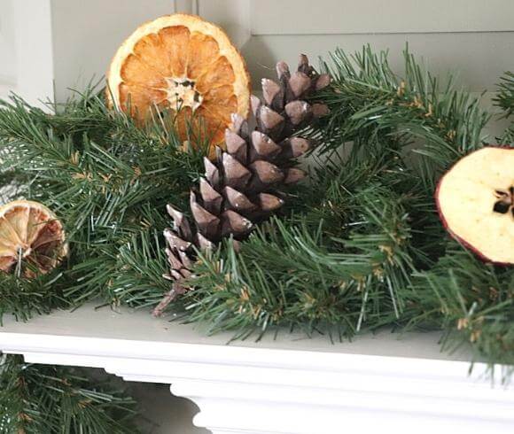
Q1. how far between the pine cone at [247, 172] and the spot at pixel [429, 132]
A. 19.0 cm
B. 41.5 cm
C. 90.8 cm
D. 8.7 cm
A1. D

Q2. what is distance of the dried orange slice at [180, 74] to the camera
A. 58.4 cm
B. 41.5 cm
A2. A

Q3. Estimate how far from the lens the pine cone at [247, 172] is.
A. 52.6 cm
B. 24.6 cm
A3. A

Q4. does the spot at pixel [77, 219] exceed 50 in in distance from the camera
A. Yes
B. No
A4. B

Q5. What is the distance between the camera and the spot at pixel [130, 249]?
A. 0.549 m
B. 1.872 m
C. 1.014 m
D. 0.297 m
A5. A

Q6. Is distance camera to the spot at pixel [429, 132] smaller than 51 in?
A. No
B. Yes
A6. B

